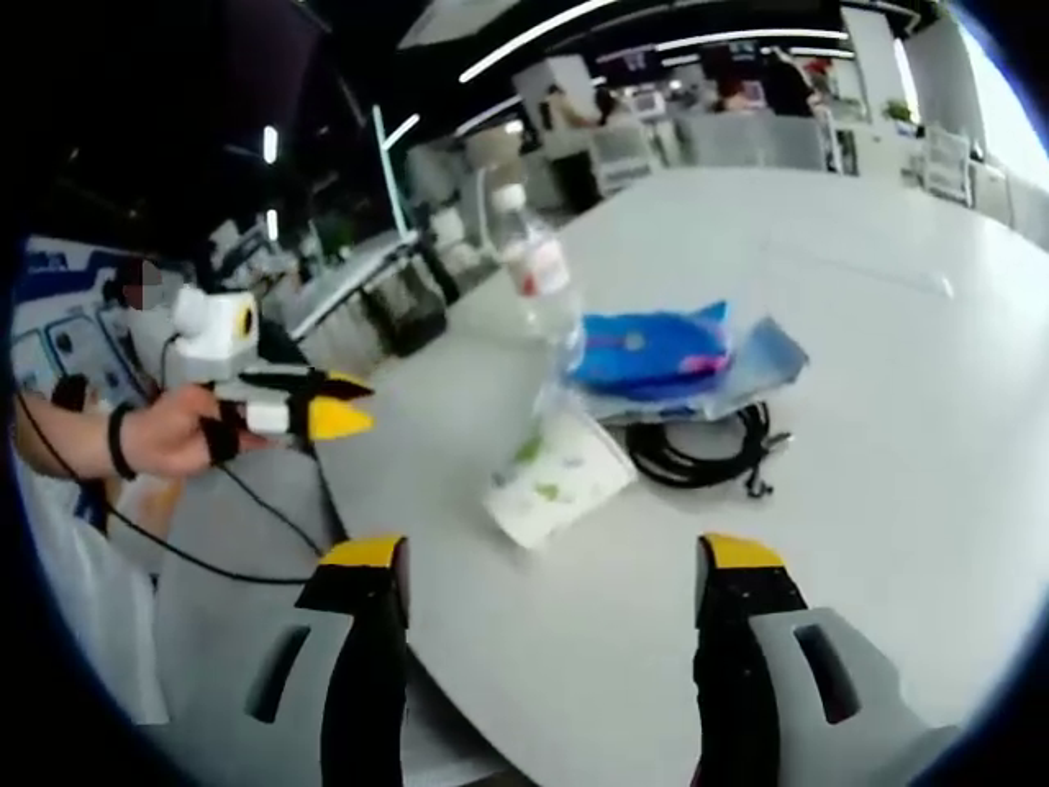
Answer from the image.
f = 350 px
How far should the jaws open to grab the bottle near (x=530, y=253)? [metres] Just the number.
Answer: 0.057
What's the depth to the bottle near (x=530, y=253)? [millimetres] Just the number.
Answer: 311
